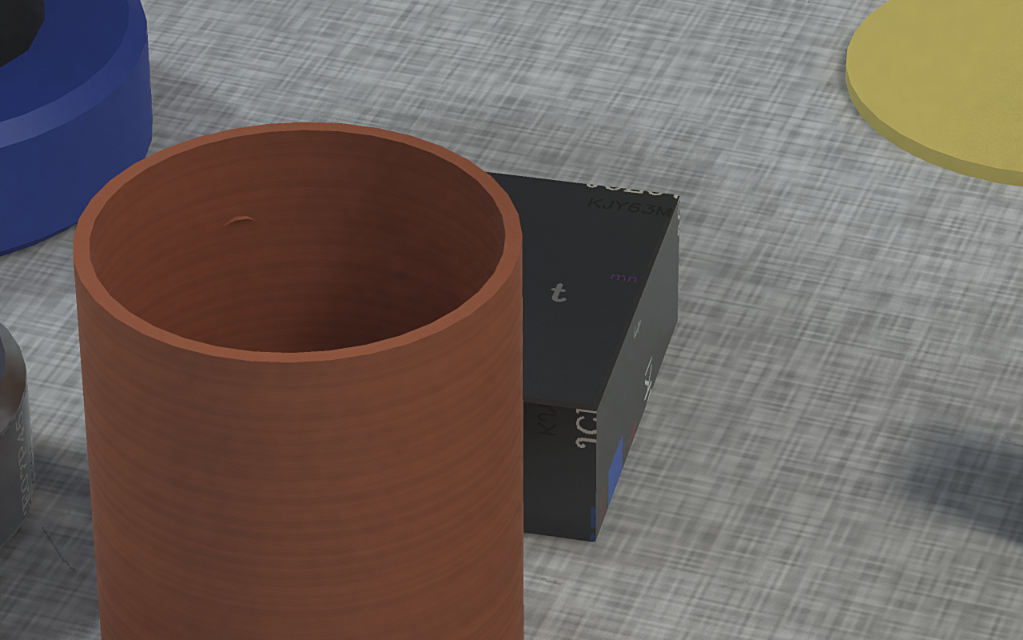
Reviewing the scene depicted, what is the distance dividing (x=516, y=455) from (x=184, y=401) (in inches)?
2.82

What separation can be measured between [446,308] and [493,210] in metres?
0.035

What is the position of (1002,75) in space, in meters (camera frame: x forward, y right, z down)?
(1.030, 0.120, -0.060)

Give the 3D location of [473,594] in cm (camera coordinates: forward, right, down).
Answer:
(77.9, -0.7, 5.1)

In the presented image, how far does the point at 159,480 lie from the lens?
0.757 metres

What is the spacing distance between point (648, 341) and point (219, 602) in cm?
17.4

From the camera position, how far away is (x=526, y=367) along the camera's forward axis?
870 mm

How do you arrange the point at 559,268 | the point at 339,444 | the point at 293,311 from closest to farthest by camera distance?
the point at 339,444 < the point at 293,311 < the point at 559,268

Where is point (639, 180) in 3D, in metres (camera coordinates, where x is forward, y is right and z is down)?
(0.998, 0.030, -0.033)

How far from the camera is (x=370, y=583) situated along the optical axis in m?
0.762

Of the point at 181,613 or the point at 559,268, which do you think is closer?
the point at 181,613

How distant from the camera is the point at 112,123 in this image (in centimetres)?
97.6

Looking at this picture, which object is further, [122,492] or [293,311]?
[293,311]

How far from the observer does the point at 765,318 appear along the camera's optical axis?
0.948 m

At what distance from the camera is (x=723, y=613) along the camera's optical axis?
0.857m

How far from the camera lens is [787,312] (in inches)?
37.40

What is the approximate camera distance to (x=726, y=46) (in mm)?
1051

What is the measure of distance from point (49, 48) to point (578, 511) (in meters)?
0.192

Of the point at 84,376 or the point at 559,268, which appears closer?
the point at 84,376

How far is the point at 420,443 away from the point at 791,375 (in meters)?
0.195

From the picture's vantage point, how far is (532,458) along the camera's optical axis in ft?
2.850

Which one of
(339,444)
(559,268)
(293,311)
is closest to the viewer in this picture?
(339,444)

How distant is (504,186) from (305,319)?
0.388 ft
